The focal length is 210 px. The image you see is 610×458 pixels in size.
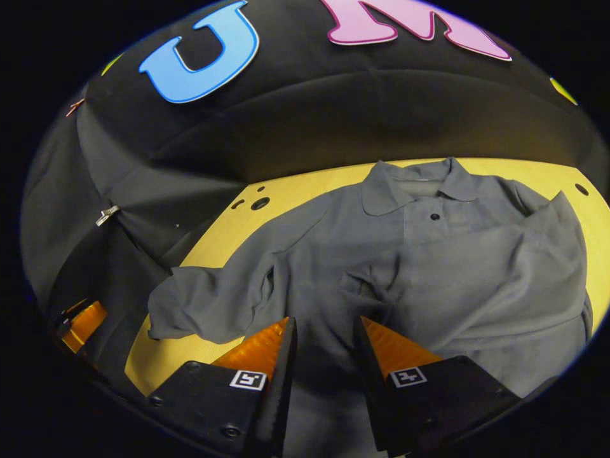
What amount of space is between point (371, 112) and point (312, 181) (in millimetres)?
231

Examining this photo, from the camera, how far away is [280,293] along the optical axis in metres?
0.23

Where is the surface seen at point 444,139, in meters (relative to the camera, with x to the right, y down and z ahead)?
(0.289, -0.218, 0.316)

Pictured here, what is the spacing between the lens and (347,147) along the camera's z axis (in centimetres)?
41.4

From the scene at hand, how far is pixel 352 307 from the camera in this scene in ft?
0.65

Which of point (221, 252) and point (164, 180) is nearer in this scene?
point (221, 252)

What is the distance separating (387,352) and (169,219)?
0.69 meters

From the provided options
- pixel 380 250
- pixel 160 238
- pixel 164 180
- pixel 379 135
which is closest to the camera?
pixel 380 250

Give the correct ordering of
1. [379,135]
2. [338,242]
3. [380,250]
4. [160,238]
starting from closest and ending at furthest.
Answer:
[380,250], [338,242], [379,135], [160,238]

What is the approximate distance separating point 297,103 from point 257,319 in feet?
1.37

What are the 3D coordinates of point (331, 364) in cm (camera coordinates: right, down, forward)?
(2.3, 14.7, 15.5)

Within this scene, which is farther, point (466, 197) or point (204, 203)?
point (204, 203)

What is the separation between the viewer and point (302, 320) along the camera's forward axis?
0.21 metres

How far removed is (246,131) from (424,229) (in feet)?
1.38

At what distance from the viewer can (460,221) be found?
0.757 feet

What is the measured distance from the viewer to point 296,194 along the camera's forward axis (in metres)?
0.46

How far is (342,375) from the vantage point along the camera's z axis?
0.459 feet

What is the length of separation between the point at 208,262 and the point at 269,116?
37.1 cm

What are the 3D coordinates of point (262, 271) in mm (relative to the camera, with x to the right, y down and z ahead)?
(-55, 62, 253)

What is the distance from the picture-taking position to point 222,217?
53.6cm

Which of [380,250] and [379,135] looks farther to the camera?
[379,135]

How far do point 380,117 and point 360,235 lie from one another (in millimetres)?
268

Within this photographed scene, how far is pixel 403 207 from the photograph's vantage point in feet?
0.99
